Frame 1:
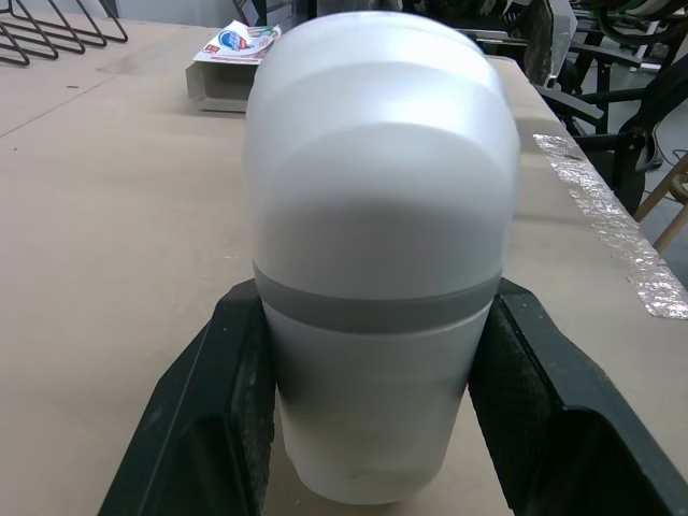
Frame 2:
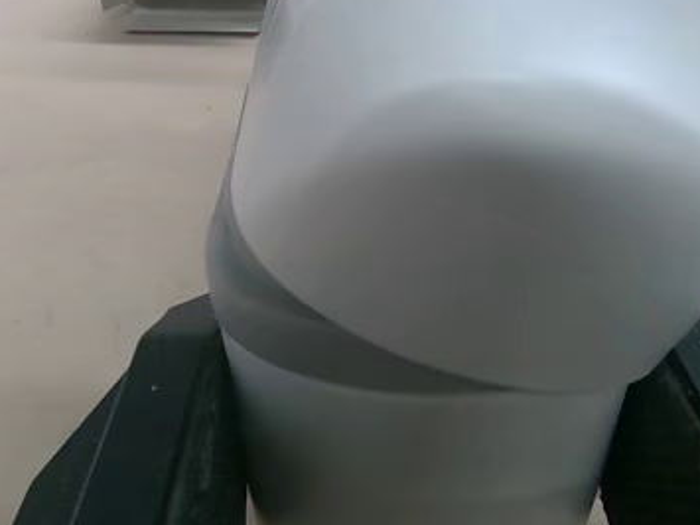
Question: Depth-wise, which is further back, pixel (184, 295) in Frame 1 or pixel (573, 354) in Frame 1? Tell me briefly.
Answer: Pixel (184, 295) in Frame 1 is farther.

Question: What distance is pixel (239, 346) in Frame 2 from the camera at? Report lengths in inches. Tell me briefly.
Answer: Looks like 2.8 in.

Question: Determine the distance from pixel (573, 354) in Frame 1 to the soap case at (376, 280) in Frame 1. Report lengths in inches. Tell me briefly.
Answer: That's roughly 1.3 in.

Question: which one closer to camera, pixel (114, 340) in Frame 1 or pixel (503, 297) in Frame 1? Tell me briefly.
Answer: Pixel (503, 297) in Frame 1 is closer.

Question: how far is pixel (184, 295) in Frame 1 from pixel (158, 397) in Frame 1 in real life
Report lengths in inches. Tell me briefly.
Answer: I get 4.6 in.

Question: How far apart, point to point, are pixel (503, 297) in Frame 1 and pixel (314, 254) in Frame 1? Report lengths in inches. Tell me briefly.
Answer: The distance is about 1.4 in.

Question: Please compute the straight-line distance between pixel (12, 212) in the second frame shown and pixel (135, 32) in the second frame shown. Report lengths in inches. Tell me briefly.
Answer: Straight line: 5.5 in.

